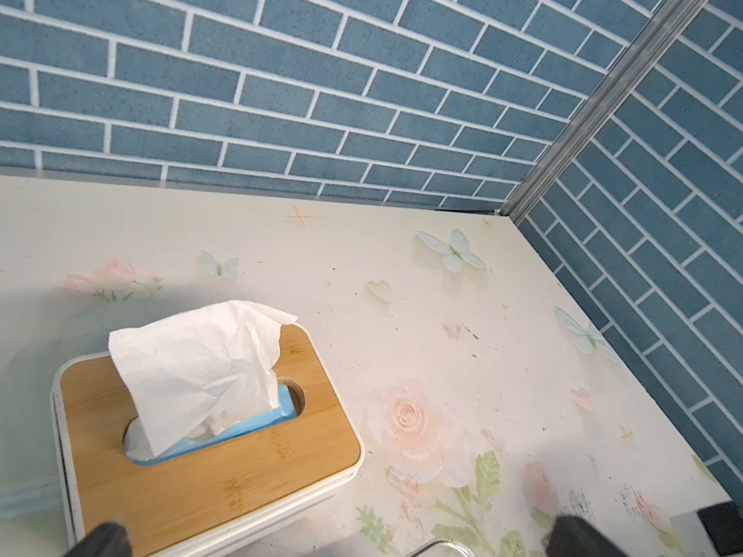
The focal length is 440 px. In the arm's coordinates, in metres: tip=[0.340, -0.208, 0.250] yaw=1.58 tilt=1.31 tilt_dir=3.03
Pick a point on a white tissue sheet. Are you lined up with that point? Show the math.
White tissue sheet: at (201, 365)
Spot straight below the gripper: below the picture
Offset right in the picture ≈ -0.031 m
Offset up in the picture ≈ 0.099 m
Picture right, in the arm's axes = (cos(yaw), sin(yaw)) = (cos(1.58), sin(1.58)) = (-0.009, 1.000)
Picture up, in the arm's axes = (-sin(yaw), cos(yaw)) = (-1.000, -0.009)
Move = offset right * picture right + offset up * picture up = -0.031 * (-0.009, 1.000) + 0.099 * (-1.000, -0.009) = (-0.099, -0.032) m
New position = tip + move = (0.340, -0.208) + (-0.099, -0.032) = (0.241, -0.240) m
Length of the move = sqrt((-0.099)^2 + (-0.032)^2) = 0.104 m
Lined up (within 0.02 m)? 0.104 >= 0.02, so no
